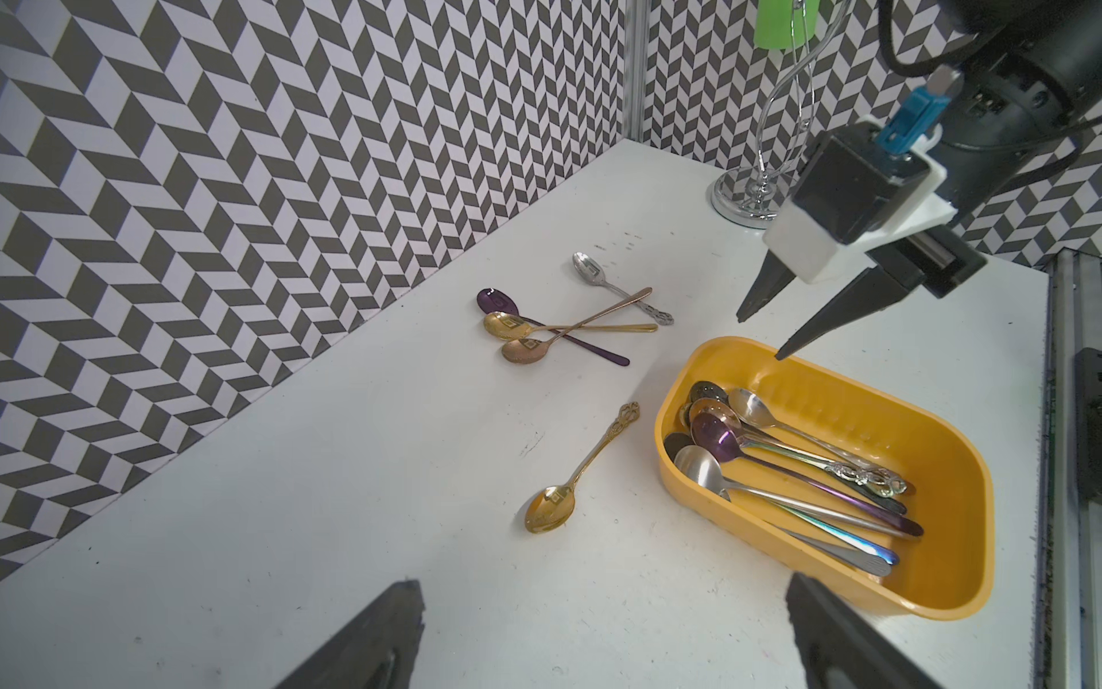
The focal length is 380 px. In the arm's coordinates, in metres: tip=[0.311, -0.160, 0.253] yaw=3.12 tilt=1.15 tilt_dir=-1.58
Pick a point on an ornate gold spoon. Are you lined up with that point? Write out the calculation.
Ornate gold spoon: at (553, 508)
Spot straight below the gripper: (592, 661)
Error right in the picture ≈ -0.030 m
Error up in the picture ≈ 0.100 m
Picture right, in the arm's axes = (cos(yaw), sin(yaw)) = (cos(3.12), sin(3.12)) = (-1.000, 0.022)
Picture up, in the arm's axes = (-sin(yaw), cos(yaw)) = (-0.022, -1.000)
Move = error right × picture right + error up × picture up = -0.030 × (-1.000, 0.022) + 0.100 × (-0.022, -1.000) = (0.028, -0.101) m
Goal = tip + move = (0.311, -0.160) + (0.028, -0.101) = (0.339, -0.261) m
Length of the move = √(0.028² + (-0.101)²) = 0.105 m
Lined up (within 0.02 m)? 0.105 ≥ 0.02, so no
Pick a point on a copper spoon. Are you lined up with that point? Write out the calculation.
Copper spoon: at (526, 351)
Spot straight below the gripper: (592, 661)
Error right in the picture ≈ -0.066 m
Error up in the picture ≈ 0.269 m
Picture right, in the arm's axes = (cos(yaw), sin(yaw)) = (cos(3.12), sin(3.12)) = (-1.000, 0.022)
Picture up, in the arm's axes = (-sin(yaw), cos(yaw)) = (-0.022, -1.000)
Move = error right × picture right + error up × picture up = -0.066 × (-1.000, 0.022) + 0.269 × (-0.022, -1.000) = (0.060, -0.270) m
Goal = tip + move = (0.311, -0.160) + (0.060, -0.270) = (0.371, -0.430) m
Length of the move = √(0.060² + (-0.270)²) = 0.277 m
Lined up (within 0.02 m)? 0.277 ≥ 0.02, so no
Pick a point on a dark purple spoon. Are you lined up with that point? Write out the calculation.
Dark purple spoon: at (497, 299)
Spot straight below the gripper: (592, 661)
Error right in the picture ≈ -0.109 m
Error up in the picture ≈ 0.353 m
Picture right, in the arm's axes = (cos(yaw), sin(yaw)) = (cos(3.12), sin(3.12)) = (-1.000, 0.022)
Picture up, in the arm's axes = (-sin(yaw), cos(yaw)) = (-0.022, -1.000)
Move = error right × picture right + error up × picture up = -0.109 × (-1.000, 0.022) + 0.353 × (-0.022, -1.000) = (0.101, -0.355) m
Goal = tip + move = (0.311, -0.160) + (0.101, -0.355) = (0.412, -0.515) m
Length of the move = √(0.101² + (-0.355)²) = 0.369 m
Lined up (within 0.02 m)? 0.369 ≥ 0.02, so no
